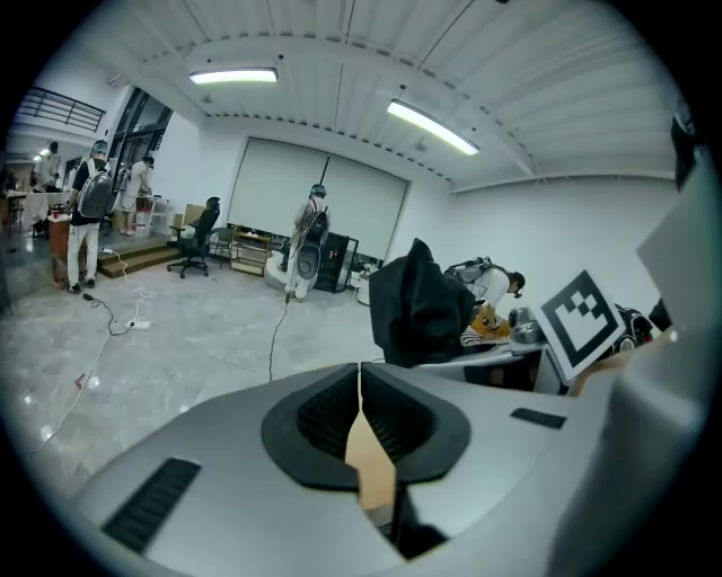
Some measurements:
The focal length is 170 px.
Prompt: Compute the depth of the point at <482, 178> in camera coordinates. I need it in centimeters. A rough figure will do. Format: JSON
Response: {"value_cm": 236}

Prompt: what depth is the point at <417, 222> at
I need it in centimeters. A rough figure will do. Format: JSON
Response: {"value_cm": 338}

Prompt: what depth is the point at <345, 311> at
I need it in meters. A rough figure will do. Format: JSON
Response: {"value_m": 2.45}

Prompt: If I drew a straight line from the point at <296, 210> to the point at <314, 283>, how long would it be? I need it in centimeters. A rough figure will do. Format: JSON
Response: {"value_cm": 152}

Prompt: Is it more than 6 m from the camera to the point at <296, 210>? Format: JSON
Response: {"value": false}

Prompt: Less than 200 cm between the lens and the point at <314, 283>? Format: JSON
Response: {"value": false}

